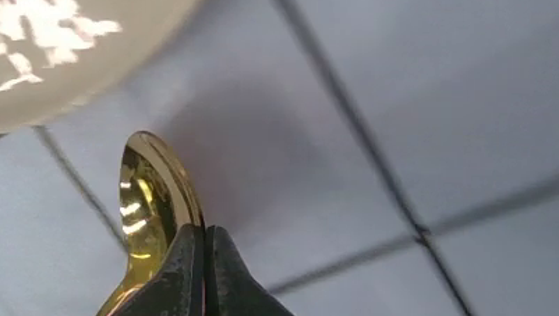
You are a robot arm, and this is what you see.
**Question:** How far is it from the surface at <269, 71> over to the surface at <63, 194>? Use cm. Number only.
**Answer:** 7.8

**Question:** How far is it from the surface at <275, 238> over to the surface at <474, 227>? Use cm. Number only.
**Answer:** 5.2

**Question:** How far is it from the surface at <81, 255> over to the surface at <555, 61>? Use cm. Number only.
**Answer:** 14.4

